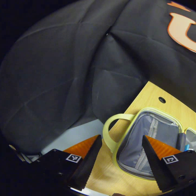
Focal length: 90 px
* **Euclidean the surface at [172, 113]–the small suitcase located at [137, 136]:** 309 millimeters
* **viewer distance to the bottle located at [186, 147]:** 145 millimeters
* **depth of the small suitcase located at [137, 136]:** 227 millimeters
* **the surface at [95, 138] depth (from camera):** 127 millimeters
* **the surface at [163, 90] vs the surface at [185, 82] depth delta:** 176 millimeters
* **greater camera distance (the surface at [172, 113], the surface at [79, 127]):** The surface at [79, 127]
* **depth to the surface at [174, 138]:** 189 millimeters
